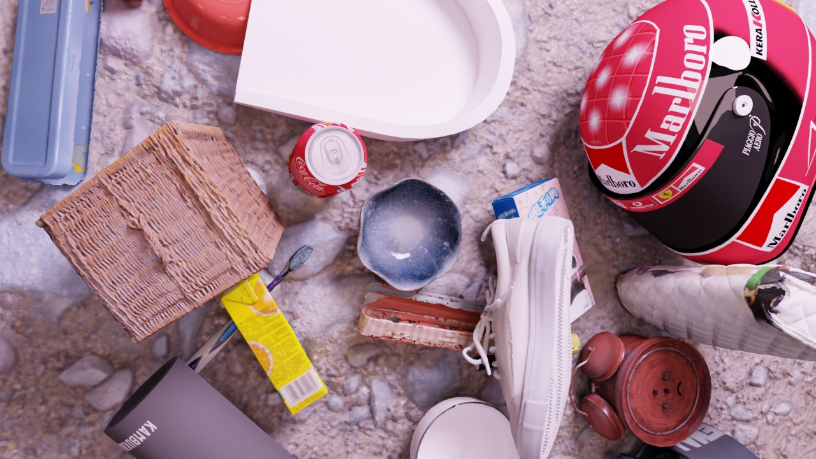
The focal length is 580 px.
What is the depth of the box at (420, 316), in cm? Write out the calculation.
Opposite edges: (361, 307), (474, 328)
Real span ≈ 12.1 cm
Span in the image = sqrt((474 - 361)^2 + (328 - 307)^2) = 115 px
Distance from the camera = focal length * real span / span in the image = 580 * 12.1 / 115 = 61.0 cm
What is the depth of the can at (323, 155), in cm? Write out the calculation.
Opposite edges: (288, 160), (367, 160)
Real span ≈ 7.4 cm
Span in the image = 367 - 288 = 79 px
Distance from the camera = focal length * real span / span in the image = 580 * 7.4 / 79 = 54.3 cm
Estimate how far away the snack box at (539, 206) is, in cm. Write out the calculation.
Opposite edges: (529, 184), (571, 322)
Real span ≈ 15.6 cm
Span in the image = sqrt((571 - 529)^2 + (322 - 184)^2) = 144 px
Distance from the camera = focal length * real span / span in the image = 580 * 15.6 / 144 = 62.8 cm
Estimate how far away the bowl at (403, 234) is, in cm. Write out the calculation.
Opposite edges: (410, 177), (410, 291)
Real span ≈ 11.5 cm
Span in the image = 291 - 177 = 114 px
Distance from the camera = focal length * real span / span in the image = 580 * 11.5 / 114 = 58.5 cm
